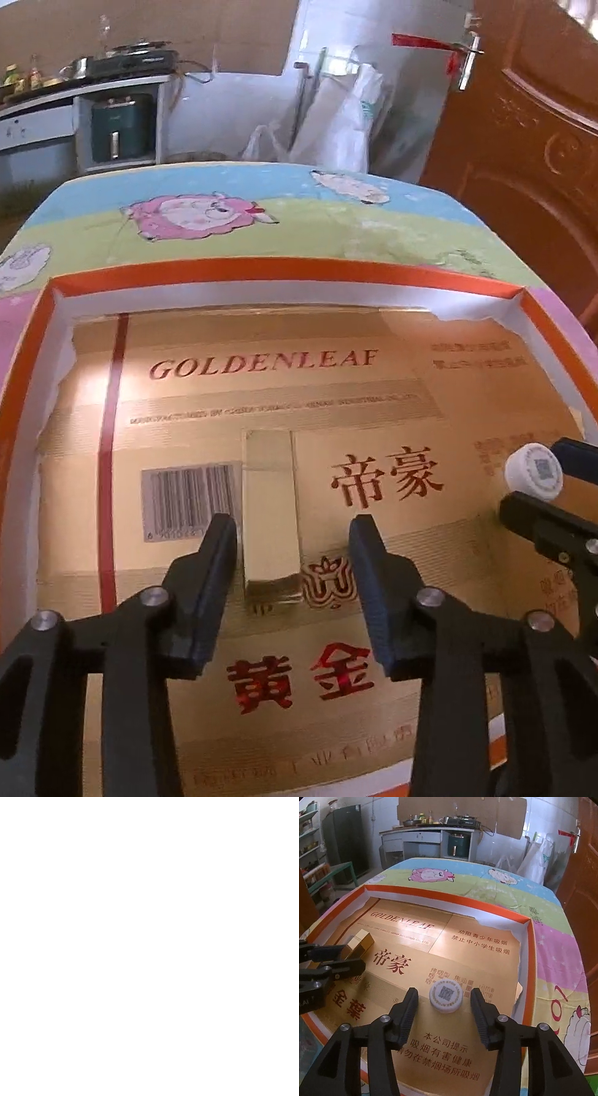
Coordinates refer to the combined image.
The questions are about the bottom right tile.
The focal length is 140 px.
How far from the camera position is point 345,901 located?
0.20 meters

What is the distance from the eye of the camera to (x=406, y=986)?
5.20 inches

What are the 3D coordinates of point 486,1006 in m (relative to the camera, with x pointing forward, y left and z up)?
(0.088, -0.026, -0.041)

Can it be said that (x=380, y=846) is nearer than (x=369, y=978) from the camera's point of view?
No

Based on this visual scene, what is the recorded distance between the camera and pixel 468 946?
0.17m

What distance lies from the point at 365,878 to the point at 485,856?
192.5 cm

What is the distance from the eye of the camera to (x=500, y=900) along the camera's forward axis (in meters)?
0.26

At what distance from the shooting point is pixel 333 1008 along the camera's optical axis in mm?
109

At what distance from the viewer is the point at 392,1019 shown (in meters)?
0.07

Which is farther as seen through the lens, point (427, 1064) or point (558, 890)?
point (558, 890)

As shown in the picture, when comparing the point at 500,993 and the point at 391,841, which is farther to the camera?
the point at 391,841

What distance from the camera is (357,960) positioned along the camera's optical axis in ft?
0.41

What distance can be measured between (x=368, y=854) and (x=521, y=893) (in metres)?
2.88

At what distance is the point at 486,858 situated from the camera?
155.3 centimetres

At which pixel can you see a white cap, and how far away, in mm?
[445, 998], 113 mm

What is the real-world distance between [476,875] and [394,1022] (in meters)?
0.37

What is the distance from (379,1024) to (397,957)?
0.09m

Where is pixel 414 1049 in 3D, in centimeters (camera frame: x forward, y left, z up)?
(9.6, 2.9, -8.8)
